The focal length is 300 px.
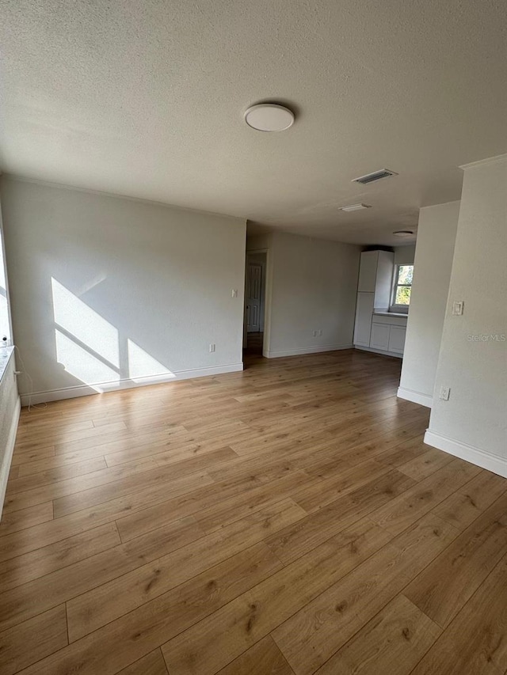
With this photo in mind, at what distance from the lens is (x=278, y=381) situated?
444 cm

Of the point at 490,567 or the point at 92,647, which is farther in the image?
the point at 490,567

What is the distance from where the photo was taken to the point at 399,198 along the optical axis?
326 centimetres

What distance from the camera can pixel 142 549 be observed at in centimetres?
156

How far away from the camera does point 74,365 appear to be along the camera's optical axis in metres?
3.54

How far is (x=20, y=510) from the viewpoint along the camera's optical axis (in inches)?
71.0

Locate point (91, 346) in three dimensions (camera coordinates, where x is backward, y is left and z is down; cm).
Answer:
(-360, 196, 11)

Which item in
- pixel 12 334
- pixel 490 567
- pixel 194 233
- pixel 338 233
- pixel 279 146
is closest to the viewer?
pixel 490 567

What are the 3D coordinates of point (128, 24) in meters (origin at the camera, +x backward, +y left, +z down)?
(-1.20, 0.50, -1.26)

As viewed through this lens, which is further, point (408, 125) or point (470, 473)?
point (470, 473)

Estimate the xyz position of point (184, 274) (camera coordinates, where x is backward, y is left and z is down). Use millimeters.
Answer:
(-4145, 954, -871)

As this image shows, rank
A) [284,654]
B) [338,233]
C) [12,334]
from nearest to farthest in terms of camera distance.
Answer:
[284,654], [12,334], [338,233]

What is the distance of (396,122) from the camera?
1.80 m

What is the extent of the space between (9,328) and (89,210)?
1.53m

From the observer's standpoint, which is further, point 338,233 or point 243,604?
point 338,233

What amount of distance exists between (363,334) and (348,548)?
5.79 metres

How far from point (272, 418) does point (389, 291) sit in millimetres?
5068

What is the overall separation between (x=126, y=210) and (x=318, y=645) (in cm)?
410

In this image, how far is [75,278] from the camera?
134 inches

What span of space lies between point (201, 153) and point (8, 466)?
272cm

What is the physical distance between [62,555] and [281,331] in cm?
484

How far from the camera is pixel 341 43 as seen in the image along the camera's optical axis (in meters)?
1.26

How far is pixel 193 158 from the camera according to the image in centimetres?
241
